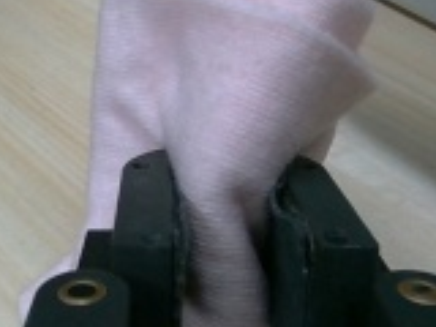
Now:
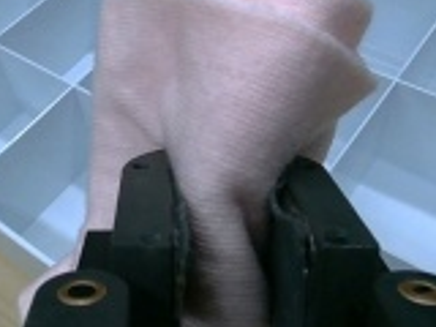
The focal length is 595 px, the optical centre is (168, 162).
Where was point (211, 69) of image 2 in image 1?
moved
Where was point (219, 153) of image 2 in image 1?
moved
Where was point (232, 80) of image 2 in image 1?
moved
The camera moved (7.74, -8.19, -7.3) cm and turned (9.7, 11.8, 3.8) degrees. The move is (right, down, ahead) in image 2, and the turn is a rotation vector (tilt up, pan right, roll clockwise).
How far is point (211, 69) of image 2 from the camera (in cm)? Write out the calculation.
Same point in image 1: it moved, so can't triangulate
Depth ≈ 8.5 cm
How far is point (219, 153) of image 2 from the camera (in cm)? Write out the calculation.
Same point in image 1: it moved, so can't triangulate
Depth ≈ 8.6 cm
